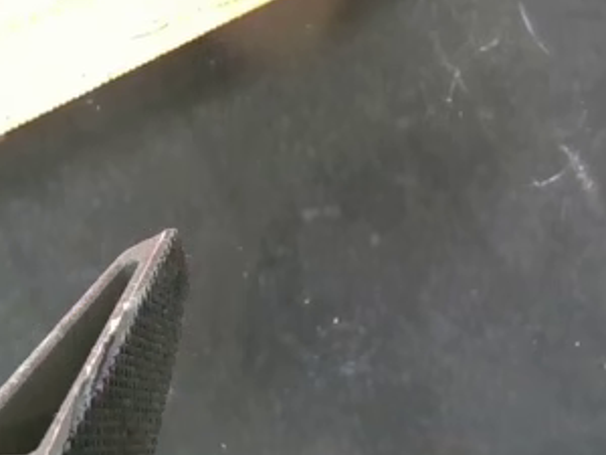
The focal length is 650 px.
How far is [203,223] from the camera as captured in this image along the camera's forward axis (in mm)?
261

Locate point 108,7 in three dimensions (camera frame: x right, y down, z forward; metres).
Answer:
(-0.064, -0.073, 0.229)

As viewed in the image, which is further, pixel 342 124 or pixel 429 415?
pixel 342 124

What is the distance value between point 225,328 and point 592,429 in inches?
5.95

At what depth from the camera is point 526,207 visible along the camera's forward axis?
0.873ft

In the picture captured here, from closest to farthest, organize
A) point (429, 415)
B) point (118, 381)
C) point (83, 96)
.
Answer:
point (118, 381)
point (429, 415)
point (83, 96)

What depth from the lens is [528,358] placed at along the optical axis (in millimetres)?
252

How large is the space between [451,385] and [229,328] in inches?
3.50

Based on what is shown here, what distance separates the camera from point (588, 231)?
0.871 feet

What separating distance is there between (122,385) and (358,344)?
0.172 metres

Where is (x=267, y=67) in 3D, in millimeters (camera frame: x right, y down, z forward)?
(-13, -65, 275)

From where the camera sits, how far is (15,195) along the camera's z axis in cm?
26.1

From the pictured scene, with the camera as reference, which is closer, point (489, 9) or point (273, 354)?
point (273, 354)

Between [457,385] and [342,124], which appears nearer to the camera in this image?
[457,385]

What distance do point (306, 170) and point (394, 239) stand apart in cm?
4.5

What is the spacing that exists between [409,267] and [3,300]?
6.03 inches

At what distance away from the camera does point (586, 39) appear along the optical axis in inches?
11.27

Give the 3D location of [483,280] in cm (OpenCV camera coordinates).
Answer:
(7.4, 2.1, 25.8)

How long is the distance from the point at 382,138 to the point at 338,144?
19 millimetres

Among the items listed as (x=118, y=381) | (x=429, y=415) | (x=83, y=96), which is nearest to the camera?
(x=118, y=381)

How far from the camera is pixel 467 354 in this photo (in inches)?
9.89

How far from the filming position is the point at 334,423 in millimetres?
245

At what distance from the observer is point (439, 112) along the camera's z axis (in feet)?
0.899
